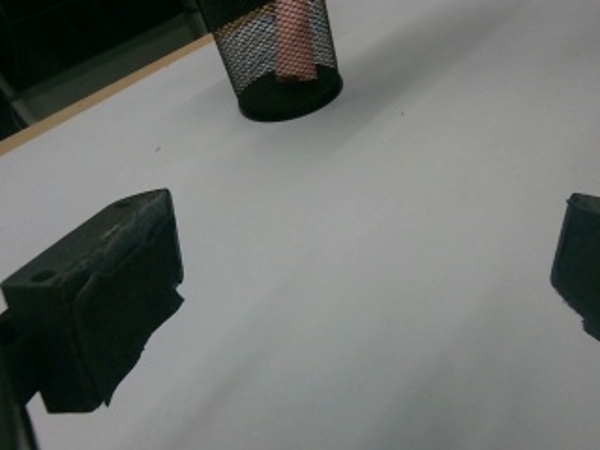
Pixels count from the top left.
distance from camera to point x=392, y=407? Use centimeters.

roughly 13.2 centimeters

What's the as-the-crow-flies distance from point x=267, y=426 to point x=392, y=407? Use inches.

roughly 1.7 inches

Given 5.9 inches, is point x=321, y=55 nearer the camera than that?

no

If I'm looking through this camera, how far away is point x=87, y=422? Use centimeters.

roughly 15.9 centimeters

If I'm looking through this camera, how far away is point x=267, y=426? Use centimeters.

roughly 13.9 centimeters

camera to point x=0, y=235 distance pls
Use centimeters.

roughly 27.2 centimeters

